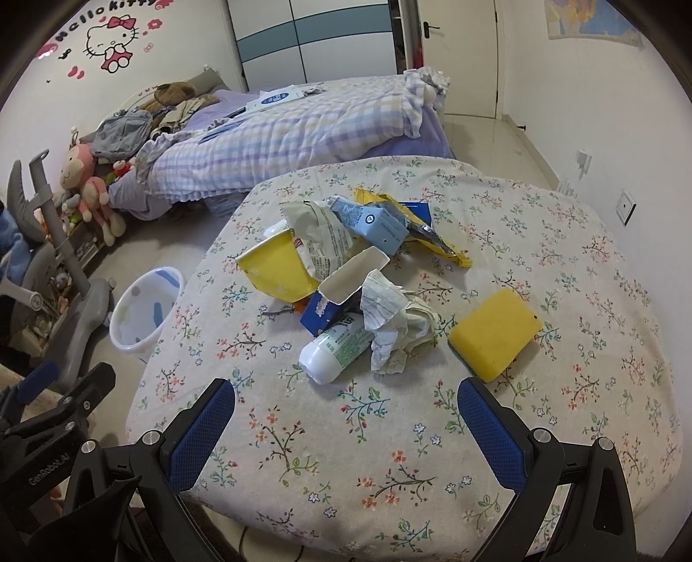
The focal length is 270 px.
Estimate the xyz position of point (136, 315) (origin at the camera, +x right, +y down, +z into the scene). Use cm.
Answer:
(-43.8, 2.2, 42.6)

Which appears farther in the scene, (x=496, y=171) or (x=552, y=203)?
(x=496, y=171)

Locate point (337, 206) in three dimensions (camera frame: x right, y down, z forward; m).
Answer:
(-0.013, -0.122, 0.314)

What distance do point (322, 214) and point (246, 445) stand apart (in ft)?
0.800

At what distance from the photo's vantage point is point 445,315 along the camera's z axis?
267 mm

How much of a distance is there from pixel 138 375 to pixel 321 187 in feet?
2.557

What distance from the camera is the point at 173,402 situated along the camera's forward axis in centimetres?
24.0

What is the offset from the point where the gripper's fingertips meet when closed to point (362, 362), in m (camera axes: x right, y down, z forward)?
(0.012, 0.018, 0.119)

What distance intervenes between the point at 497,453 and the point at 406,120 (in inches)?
22.11

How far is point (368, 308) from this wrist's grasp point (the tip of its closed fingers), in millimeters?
77

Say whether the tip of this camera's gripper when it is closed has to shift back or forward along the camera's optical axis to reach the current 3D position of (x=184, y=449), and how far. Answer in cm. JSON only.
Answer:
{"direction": "back", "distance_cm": 6.5}

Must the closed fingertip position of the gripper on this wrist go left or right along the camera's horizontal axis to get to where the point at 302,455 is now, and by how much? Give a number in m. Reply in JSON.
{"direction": "left", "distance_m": 0.040}

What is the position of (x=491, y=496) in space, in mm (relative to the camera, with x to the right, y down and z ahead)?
(117, 156, 151)

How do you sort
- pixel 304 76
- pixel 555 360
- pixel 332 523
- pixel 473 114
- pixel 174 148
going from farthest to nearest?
pixel 473 114, pixel 304 76, pixel 174 148, pixel 555 360, pixel 332 523

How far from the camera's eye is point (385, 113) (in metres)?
0.430

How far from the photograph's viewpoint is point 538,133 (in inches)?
45.19

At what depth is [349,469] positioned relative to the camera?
18.6 cm

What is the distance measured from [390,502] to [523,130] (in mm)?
2415

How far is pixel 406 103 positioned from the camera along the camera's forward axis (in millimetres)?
422

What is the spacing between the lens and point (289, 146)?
568 millimetres

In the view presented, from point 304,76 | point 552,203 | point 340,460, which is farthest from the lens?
point 304,76

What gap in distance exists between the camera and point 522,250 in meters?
0.314

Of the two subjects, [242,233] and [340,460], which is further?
[242,233]

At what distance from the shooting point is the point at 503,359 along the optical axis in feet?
0.655

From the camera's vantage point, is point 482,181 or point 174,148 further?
point 174,148

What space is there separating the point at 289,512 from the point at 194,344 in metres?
0.222

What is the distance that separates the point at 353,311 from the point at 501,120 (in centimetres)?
298.7
